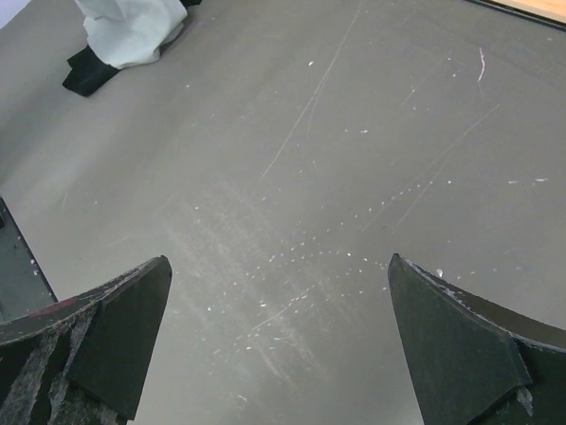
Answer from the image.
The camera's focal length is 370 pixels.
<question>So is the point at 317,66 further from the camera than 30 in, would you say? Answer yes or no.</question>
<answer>no</answer>
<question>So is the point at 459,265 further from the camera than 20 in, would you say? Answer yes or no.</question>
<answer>no</answer>
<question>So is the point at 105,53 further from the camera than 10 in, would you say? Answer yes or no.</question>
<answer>yes</answer>
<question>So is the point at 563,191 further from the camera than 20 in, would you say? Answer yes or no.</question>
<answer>no</answer>
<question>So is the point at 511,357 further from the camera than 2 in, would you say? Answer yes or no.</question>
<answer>yes</answer>
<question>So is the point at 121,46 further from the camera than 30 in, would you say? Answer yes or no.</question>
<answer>no</answer>
